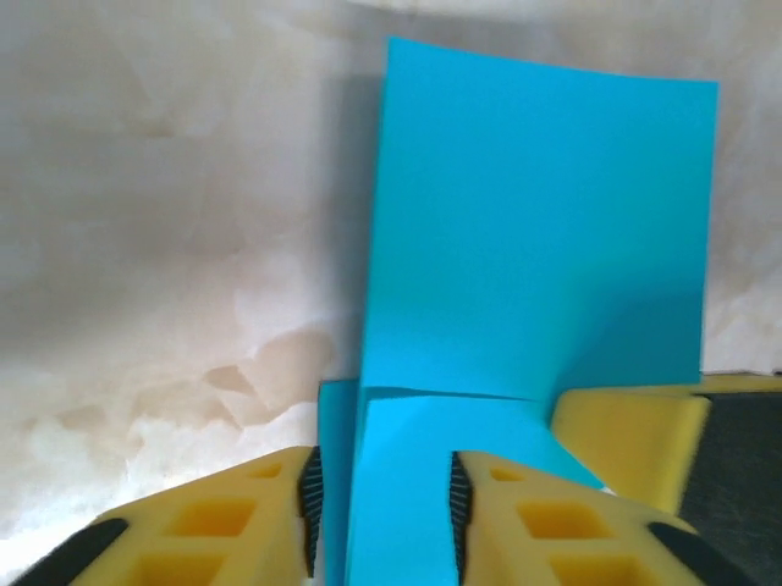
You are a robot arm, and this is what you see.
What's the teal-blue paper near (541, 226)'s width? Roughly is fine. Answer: 10 centimetres
